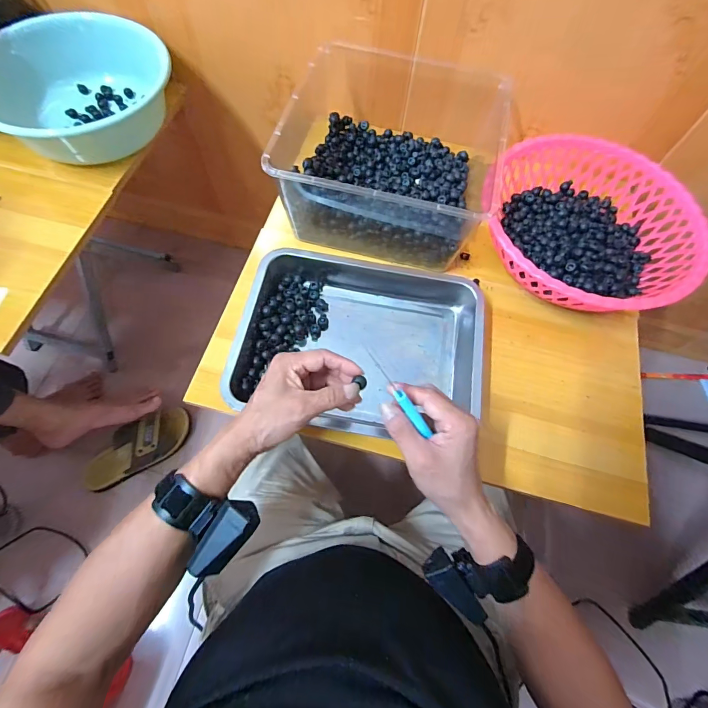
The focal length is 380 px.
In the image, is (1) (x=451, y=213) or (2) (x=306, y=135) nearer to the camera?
(1) (x=451, y=213)

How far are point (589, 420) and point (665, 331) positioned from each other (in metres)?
0.903

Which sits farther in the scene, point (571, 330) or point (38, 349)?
point (38, 349)

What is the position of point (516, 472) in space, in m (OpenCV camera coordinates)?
(0.202, 0.147, 0.470)

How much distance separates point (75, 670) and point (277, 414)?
0.240 meters

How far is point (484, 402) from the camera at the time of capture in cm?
50.9

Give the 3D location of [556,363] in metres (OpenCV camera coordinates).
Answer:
(0.291, 0.014, 0.544)

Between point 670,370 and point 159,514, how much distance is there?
1455 millimetres

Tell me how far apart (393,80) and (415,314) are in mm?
417

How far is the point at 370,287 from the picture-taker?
0.590m

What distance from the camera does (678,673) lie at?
0.951 metres

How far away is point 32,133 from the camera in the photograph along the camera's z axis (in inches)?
23.32

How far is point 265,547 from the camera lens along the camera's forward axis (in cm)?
51.3

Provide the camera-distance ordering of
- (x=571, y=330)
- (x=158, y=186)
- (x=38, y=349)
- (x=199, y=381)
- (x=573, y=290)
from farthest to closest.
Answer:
(x=158, y=186) > (x=38, y=349) > (x=571, y=330) > (x=199, y=381) > (x=573, y=290)

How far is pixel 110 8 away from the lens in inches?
25.55

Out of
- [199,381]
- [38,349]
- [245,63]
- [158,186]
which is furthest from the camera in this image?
[158,186]

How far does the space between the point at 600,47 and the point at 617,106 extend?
0.301ft

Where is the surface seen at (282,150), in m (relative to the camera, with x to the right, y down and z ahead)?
(-0.134, -0.379, 0.706)

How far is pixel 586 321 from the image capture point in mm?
573

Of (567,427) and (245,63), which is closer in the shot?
(567,427)

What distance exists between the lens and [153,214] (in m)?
1.201

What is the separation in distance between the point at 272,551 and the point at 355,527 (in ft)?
0.371

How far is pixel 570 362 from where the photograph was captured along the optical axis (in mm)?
545
